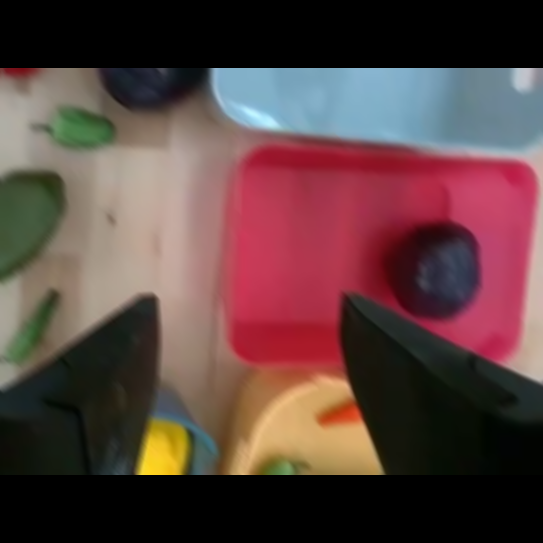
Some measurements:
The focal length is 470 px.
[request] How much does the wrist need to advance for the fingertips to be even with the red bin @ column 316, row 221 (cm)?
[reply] 21.5 cm
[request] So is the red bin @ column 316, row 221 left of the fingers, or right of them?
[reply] right
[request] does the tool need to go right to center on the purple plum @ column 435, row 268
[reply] yes
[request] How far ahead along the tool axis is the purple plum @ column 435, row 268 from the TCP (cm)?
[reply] 16.7 cm
